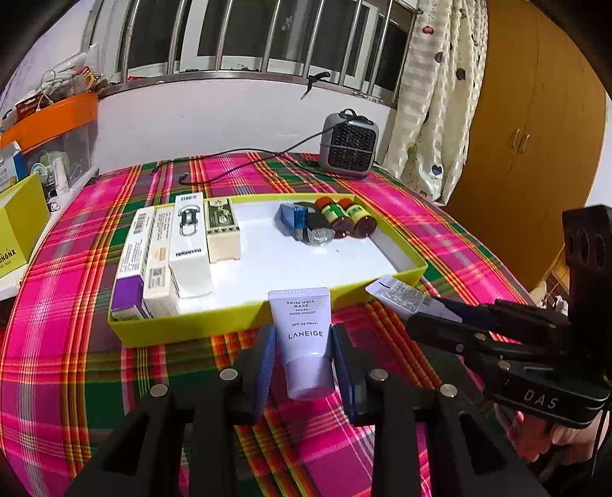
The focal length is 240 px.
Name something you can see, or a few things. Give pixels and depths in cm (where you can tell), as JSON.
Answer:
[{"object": "wooden wardrobe", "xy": [536, 134]}, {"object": "lilac LANEIGE tube", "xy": [300, 310], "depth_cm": 12.8}, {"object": "small grey heater", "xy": [348, 147], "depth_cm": 42.7}, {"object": "yellow-green tray", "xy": [191, 325], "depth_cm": 14.3}]

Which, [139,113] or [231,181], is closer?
[231,181]

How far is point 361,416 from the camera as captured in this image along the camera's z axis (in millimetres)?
66

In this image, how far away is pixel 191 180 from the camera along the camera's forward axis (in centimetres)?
35.4

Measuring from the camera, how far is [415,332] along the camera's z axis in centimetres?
13.1

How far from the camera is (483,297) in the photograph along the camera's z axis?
9.92 inches

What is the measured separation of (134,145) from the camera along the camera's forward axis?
474 millimetres

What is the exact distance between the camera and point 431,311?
13.5cm

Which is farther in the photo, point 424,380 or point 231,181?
point 231,181

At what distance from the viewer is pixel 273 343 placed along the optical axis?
114 millimetres

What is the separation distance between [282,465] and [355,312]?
5.48 inches

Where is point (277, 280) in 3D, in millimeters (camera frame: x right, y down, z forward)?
(-24, 10, 212)

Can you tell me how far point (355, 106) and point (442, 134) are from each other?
0.364 metres

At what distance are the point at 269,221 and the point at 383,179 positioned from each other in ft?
1.230

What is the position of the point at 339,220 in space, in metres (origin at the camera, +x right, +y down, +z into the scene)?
(0.039, -0.055, 0.257)

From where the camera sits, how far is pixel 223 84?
1.602ft

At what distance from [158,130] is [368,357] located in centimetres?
73.5

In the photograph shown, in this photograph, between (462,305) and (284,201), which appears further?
(284,201)
